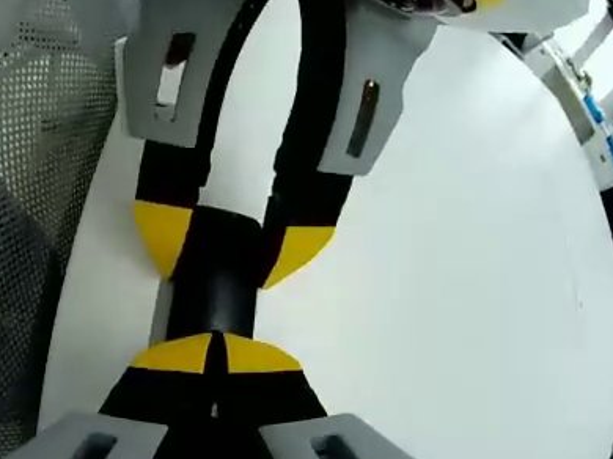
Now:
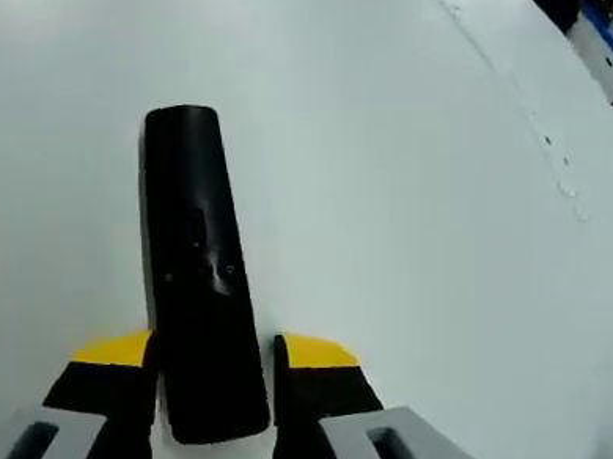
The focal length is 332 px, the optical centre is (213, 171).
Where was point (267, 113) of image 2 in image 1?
[489, 275]
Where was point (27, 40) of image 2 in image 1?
hidden
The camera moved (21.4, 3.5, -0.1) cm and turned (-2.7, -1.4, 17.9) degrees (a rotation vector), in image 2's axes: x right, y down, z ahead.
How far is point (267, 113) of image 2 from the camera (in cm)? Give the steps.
Match in image 1: (489, 275)
Lens distortion: too large to triangulate
Estimated depth ≈ 19.0 cm
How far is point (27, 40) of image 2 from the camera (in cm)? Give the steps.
Match in image 1: hidden, so can't triangulate
Estimated depth ≈ 22.2 cm
